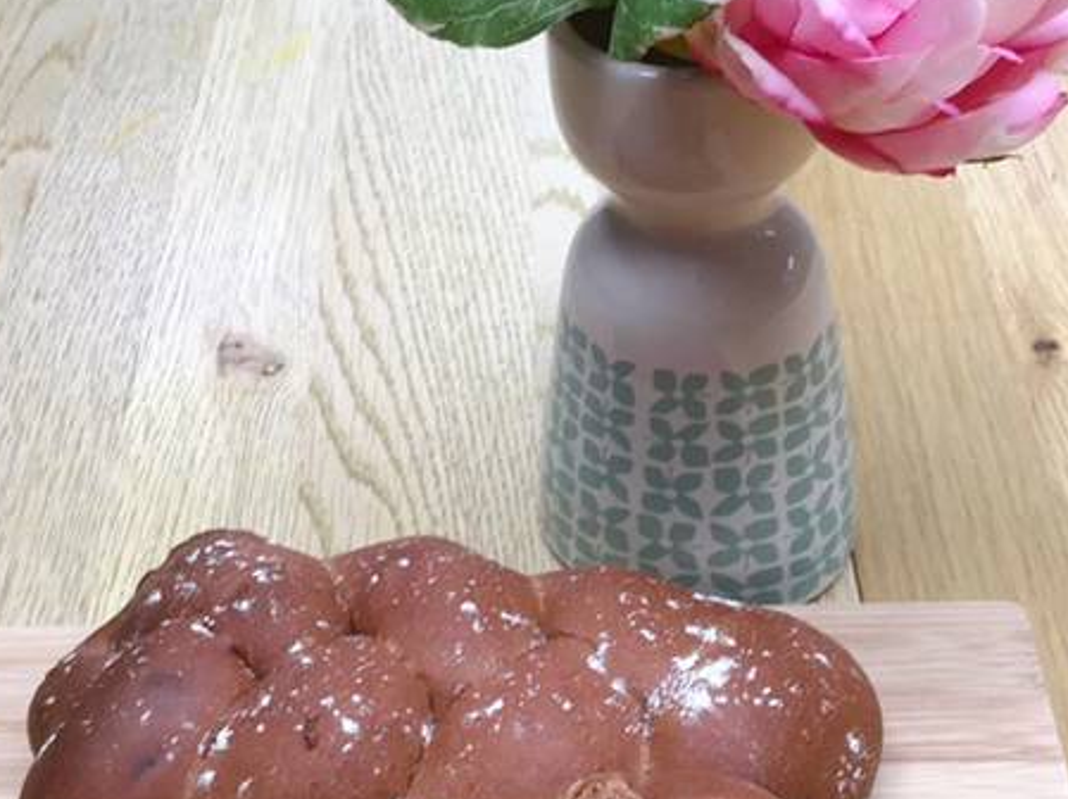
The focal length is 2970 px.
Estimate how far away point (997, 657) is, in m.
0.707
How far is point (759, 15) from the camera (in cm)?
60.9
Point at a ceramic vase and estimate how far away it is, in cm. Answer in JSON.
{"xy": [693, 341], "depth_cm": 69.5}
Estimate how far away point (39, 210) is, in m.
0.939
